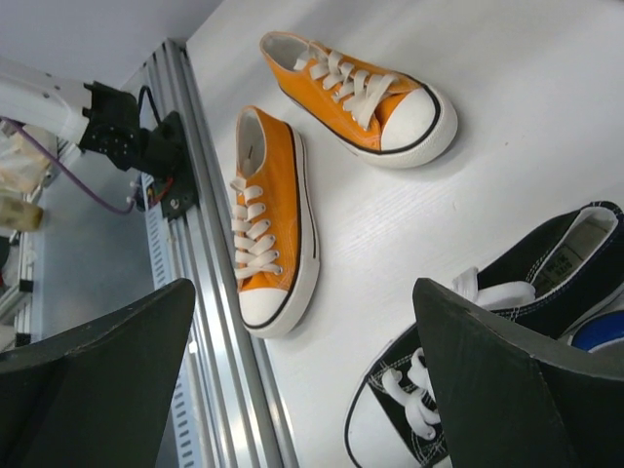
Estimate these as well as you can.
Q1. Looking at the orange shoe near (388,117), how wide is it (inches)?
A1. Looks like 3.0 in.

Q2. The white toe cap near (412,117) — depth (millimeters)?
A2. Roughly 329 mm.

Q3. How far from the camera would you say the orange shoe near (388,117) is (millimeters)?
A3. 343 mm or so.

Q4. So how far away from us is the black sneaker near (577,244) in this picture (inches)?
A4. It's 9.9 in away.

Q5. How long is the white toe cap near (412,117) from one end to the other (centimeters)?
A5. I'd guess 6.0 cm.

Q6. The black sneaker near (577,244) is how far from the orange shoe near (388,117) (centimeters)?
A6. About 18.1 cm apart.

